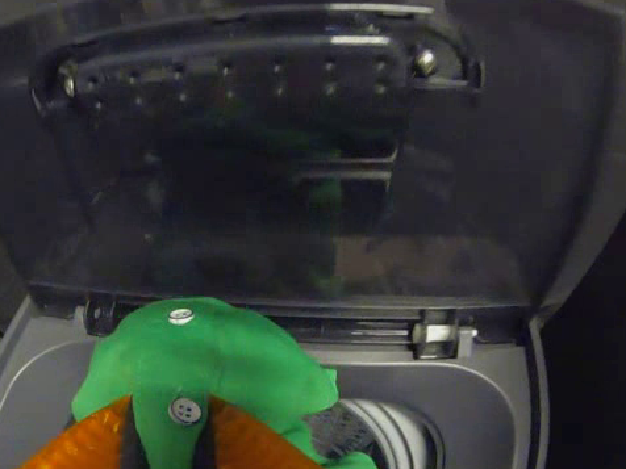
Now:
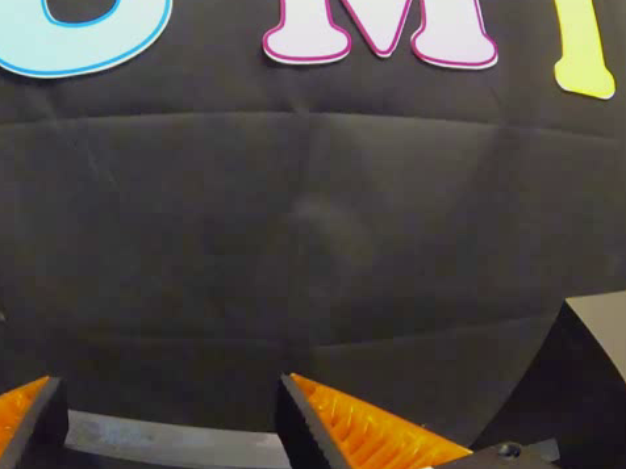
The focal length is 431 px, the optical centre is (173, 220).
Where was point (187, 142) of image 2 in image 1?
out of view
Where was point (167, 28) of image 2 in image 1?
out of view
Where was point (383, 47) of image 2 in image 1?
out of view
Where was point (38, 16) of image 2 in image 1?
out of view
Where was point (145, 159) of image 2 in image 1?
out of view
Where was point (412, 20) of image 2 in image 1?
out of view
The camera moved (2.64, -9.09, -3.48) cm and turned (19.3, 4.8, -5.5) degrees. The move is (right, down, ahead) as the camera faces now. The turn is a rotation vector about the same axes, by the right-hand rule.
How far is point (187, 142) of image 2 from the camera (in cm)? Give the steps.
Match in image 1: out of view, so can't triangulate
Estimated depth ≈ 56.0 cm
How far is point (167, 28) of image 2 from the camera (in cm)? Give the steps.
Match in image 1: out of view, so can't triangulate
Estimated depth ≈ 51.2 cm
